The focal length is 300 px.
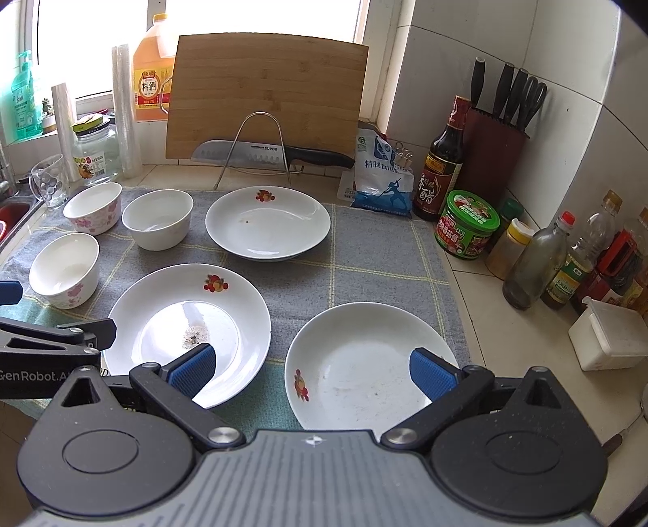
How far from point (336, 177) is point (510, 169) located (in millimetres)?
360

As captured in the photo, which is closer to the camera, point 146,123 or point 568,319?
point 568,319

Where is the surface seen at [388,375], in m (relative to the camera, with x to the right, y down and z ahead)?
(0.079, 0.103, 0.299)

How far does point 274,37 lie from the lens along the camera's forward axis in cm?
40.5

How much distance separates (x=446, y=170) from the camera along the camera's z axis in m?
0.464

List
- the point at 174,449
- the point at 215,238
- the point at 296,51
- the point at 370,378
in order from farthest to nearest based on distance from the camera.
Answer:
the point at 296,51 → the point at 215,238 → the point at 370,378 → the point at 174,449

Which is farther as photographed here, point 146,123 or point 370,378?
point 146,123

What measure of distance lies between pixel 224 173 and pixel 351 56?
340mm

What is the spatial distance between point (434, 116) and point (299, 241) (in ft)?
1.244

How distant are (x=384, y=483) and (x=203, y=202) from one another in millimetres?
517

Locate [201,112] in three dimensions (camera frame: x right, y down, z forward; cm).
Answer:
(-20.2, -29.7, 45.8)

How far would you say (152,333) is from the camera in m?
0.293

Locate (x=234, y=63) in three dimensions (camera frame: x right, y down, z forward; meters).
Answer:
(-0.139, -0.379, 0.422)

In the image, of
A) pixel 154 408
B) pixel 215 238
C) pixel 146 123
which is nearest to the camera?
pixel 154 408

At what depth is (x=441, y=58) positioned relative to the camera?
0.416m

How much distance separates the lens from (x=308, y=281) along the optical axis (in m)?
0.388

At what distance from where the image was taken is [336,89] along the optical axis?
0.460 metres

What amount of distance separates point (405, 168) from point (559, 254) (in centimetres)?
31.7

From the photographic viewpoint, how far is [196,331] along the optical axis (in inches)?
12.07

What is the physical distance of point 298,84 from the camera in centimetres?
45.2

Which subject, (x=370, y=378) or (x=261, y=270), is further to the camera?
(x=261, y=270)

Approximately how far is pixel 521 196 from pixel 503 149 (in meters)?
0.092

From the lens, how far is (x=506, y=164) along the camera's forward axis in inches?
17.56
